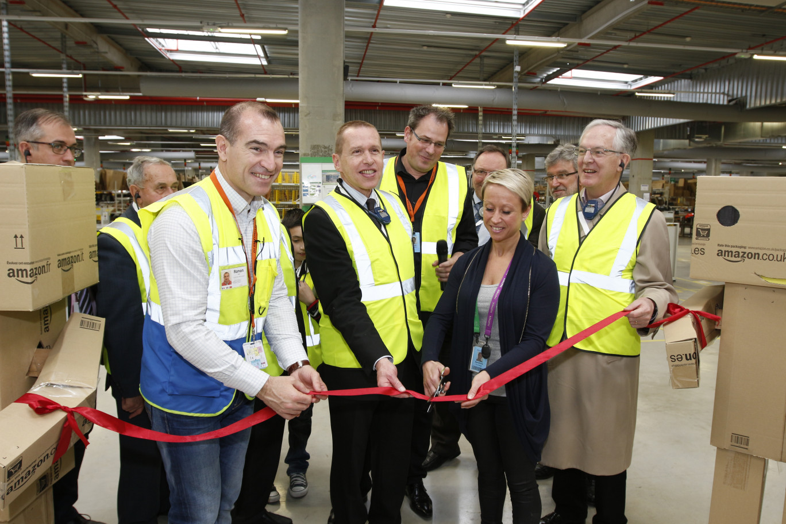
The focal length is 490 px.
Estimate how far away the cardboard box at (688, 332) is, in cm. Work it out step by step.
Edge pixels: (705, 286), (693, 388)
True size ≈ 34.9 cm
Size in the image = √((705 - 693)² + (388 - 286)²) = 103 px
Distance from the camera = focal length · true size / size in the image = 490 · 34.9 / 103 = 166.0 cm
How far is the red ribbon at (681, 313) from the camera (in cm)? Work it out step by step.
Edge pixels: (648, 325), (704, 348)
True size ≈ 22.5 cm
Size in the image = √((704 - 648)² + (348 - 325)²) = 61 px
Distance from the camera = focal length · true size / size in the image = 490 · 22.5 / 61 = 180.7 cm
